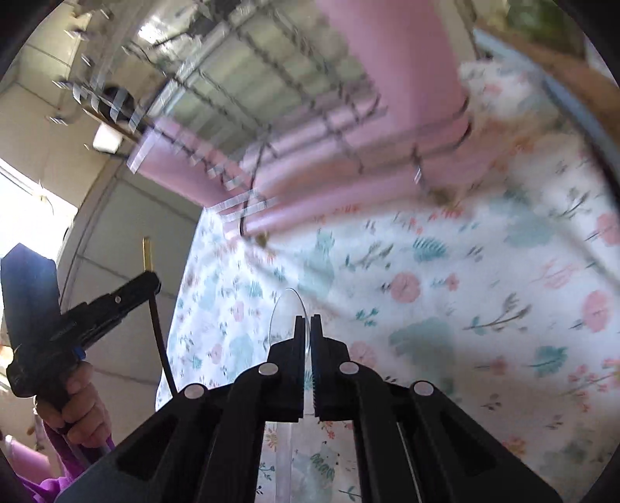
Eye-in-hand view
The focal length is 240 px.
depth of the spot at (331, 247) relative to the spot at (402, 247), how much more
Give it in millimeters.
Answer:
37 mm
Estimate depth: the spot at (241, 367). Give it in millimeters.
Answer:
197 mm
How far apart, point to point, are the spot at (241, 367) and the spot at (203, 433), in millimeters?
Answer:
151 mm
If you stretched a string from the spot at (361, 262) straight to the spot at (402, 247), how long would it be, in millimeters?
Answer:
32 mm
